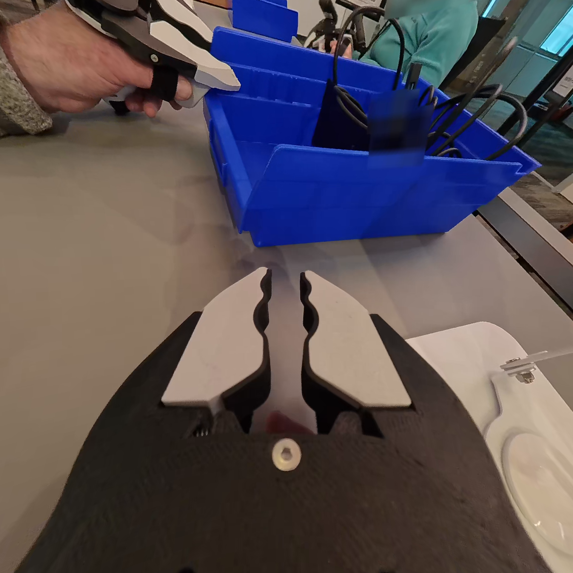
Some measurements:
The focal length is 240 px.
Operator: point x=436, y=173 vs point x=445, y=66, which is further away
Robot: point x=445, y=66
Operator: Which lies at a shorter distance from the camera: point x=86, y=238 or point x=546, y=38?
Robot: point x=86, y=238
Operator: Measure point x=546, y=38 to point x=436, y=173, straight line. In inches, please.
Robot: 262.8 inches
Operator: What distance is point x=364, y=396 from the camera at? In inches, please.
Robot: 2.6 inches
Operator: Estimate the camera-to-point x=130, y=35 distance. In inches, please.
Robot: 7.6 inches
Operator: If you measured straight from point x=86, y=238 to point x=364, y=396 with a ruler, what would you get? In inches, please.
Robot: 8.9 inches
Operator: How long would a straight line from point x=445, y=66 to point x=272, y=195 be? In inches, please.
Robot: 40.9 inches
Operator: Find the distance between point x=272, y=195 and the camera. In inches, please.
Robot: 6.6 inches
